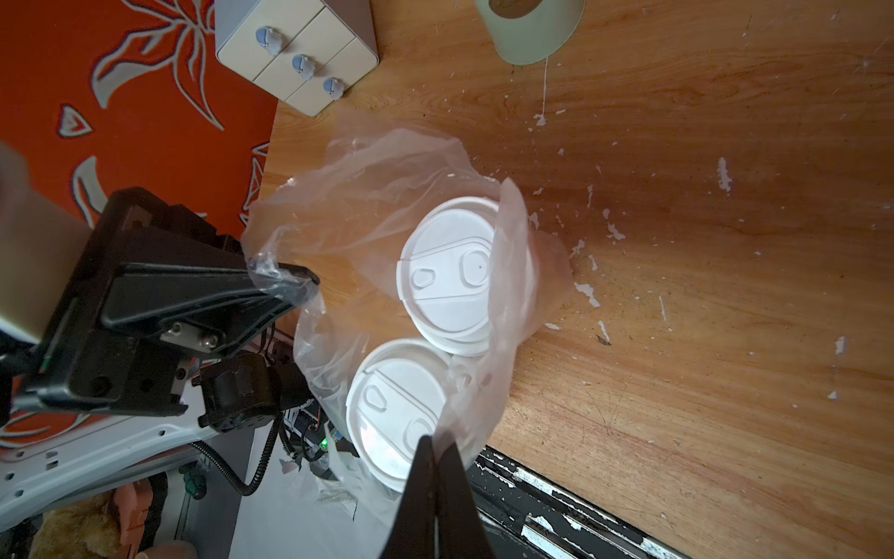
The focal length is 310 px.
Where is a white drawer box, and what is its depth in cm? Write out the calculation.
Location: (327, 31)
Edges: (218, 57), (378, 57)
Apparent span = 378 - 218 = 160 px
Actual span ≈ 22.5 cm
Depth = focal length × actual span / apparent span = 310 × 22.5 / 160 = 43.6 cm
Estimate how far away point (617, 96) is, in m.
0.32
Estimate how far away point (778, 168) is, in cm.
25.0
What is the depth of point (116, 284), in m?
0.14
